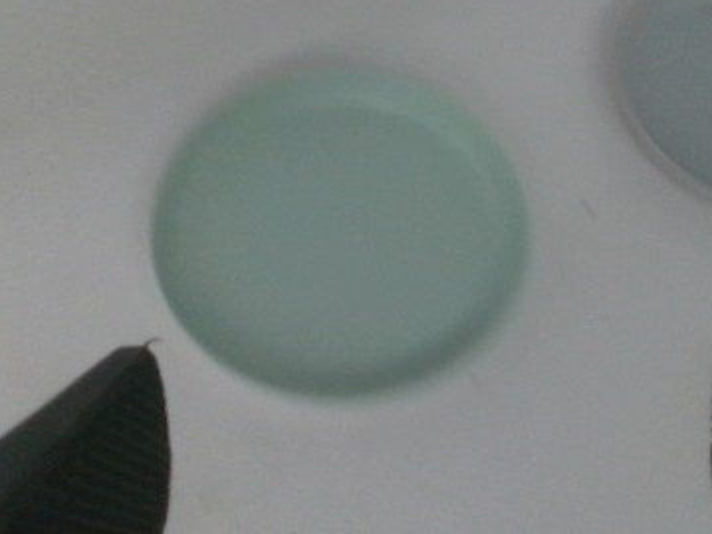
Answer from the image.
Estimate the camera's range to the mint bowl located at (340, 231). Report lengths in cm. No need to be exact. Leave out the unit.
48
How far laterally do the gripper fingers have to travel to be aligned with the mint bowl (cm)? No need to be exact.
left by 4
